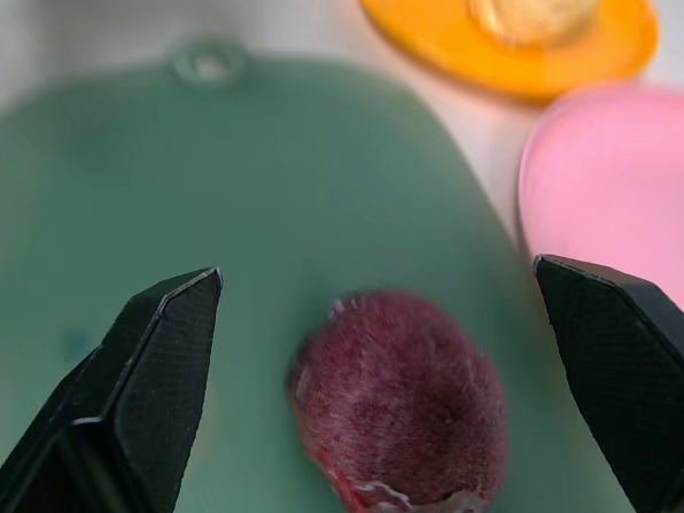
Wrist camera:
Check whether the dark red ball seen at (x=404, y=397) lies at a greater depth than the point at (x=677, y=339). yes
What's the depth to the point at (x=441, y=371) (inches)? approximately 4.7 inches
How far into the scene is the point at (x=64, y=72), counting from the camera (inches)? approximately 8.0 inches
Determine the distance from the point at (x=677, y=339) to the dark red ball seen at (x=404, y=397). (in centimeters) approximately 6.4 centimeters
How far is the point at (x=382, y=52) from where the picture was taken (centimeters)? approximately 25.8 centimeters
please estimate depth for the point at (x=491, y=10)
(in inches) approximately 10.4 inches
